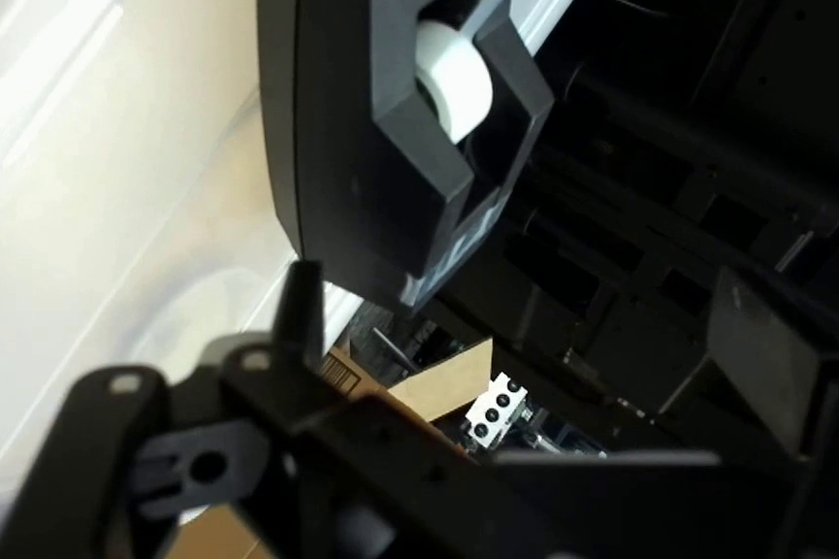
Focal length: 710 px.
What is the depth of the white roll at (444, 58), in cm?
21.1
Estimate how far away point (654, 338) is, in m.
0.996
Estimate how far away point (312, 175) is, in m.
0.217
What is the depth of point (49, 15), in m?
0.143
